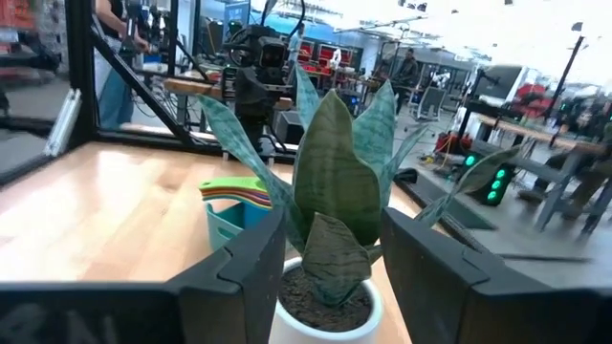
the point at 372,174 depth from viewpoint = 0.15 m.
the point at 424,32 z-depth = 5.10 m.
estimated depth of the point at 355,258 = 0.19 m.
the point at 570,317 depth from viewpoint = 0.04 m.
